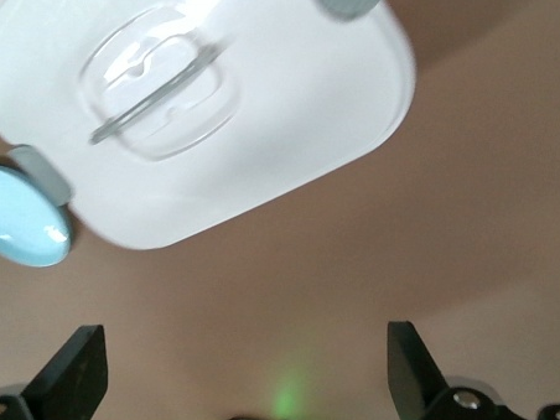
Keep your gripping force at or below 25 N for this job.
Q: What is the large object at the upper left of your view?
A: It looks like a white plastic container lid with rounded corners and a handle.
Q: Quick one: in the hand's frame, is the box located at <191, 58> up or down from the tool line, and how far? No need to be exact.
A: 108 millimeters up
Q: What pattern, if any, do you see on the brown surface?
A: None, it's plain
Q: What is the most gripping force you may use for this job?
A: The most gripping force I may use is 25 N.
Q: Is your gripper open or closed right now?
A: The gripper is open, with its two fingers spread wide apart.
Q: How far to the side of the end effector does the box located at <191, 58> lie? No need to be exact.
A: 47 millimeters to the left
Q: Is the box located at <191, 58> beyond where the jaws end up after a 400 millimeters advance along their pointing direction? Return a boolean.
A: false
